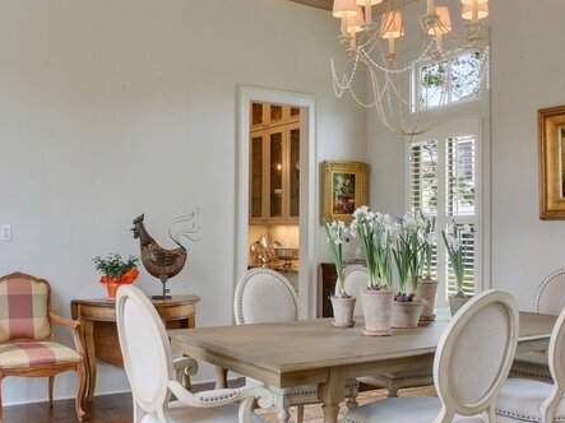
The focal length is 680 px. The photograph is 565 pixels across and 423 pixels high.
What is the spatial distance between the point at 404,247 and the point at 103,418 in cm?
224

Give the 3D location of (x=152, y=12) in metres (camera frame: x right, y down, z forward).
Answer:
(-1.01, -1.53, 5.14)

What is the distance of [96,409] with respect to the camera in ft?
14.3

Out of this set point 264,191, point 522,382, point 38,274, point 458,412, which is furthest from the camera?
point 264,191

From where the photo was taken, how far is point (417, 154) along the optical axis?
5.95 meters

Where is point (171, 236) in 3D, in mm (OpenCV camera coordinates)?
(-870, 195, 5178)

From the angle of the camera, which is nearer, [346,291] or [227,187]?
[346,291]

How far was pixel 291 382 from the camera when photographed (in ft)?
8.29

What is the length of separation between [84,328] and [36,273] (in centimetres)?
54

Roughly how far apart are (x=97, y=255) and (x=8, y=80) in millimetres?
1376

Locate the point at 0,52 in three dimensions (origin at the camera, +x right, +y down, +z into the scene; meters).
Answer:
(-1.93, -1.08, 4.43)

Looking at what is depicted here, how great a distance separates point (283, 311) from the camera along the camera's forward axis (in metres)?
3.94

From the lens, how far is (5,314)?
425cm

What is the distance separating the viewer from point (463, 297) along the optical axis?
3.73m

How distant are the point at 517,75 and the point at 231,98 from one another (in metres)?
2.14

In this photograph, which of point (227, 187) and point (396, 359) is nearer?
point (396, 359)

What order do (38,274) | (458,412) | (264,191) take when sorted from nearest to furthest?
(458,412) < (38,274) < (264,191)

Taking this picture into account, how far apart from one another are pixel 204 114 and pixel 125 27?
91 centimetres

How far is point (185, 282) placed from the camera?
5.28m

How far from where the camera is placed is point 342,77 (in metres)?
6.23

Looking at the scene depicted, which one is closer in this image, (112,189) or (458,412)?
(458,412)

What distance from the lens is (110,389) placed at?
15.8 ft

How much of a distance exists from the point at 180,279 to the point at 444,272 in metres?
2.15
